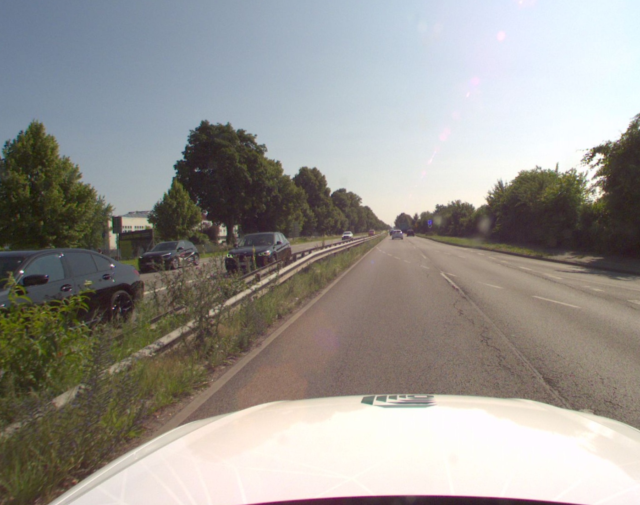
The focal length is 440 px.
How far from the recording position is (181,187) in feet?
162

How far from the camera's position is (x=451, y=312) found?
795cm

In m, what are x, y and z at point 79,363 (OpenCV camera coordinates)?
(-2.04, 0.94, 4.33)

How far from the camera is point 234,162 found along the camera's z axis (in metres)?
57.3

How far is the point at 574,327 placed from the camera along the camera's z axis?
21.1ft

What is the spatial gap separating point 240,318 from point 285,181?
69.8m

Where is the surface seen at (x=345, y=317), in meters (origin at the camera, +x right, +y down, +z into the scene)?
(0.51, 1.12, 7.95)

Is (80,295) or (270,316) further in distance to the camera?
(270,316)

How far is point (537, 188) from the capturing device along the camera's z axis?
3092 centimetres

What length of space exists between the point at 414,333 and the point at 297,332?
68.1 inches

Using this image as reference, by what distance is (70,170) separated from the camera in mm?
35530

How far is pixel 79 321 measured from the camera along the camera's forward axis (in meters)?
4.16

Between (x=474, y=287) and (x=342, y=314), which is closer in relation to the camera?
(x=342, y=314)

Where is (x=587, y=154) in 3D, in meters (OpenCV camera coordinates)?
(12.64, -4.52, 19.07)

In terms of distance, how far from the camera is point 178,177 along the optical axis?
5657cm

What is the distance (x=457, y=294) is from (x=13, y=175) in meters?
33.3

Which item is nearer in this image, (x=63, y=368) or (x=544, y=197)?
(x=63, y=368)

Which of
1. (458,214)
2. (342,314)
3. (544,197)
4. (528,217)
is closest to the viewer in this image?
(342,314)

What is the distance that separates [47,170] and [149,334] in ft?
113

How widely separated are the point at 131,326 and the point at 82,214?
32.8m

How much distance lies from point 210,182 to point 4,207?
24.3 metres

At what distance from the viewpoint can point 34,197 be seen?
1382 inches

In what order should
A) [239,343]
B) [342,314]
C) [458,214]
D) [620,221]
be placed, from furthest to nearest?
1. [458,214]
2. [620,221]
3. [342,314]
4. [239,343]
